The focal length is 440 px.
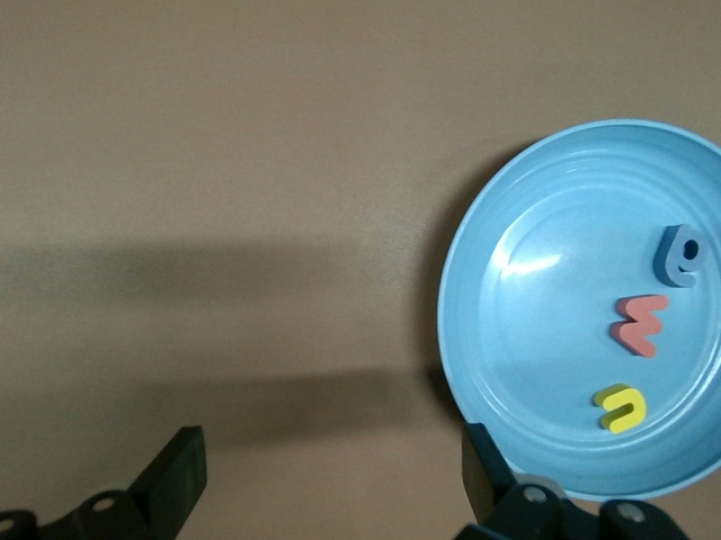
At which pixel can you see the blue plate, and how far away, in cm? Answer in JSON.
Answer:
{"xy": [463, 291], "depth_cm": 22.4}

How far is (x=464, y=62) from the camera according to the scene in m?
0.235

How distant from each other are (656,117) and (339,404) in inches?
9.50

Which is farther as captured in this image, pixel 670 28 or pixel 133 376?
pixel 670 28

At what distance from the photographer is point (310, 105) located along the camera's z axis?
0.227m

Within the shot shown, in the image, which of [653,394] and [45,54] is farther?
[653,394]

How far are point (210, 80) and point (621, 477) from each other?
0.990 ft

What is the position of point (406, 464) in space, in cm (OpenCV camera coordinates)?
(2.4, 10.5, 23.7)

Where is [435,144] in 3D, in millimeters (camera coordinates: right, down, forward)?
(39, -69, 234)

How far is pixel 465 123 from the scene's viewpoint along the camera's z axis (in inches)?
9.27

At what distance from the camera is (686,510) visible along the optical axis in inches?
10.04

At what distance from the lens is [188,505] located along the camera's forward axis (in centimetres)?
13.4

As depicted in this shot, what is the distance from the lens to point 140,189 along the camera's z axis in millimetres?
220

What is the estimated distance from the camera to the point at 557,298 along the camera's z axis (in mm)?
240

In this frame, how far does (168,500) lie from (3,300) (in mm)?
164

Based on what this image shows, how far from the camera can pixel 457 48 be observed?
0.234 m

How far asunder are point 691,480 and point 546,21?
258mm

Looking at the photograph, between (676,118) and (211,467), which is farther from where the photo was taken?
(676,118)
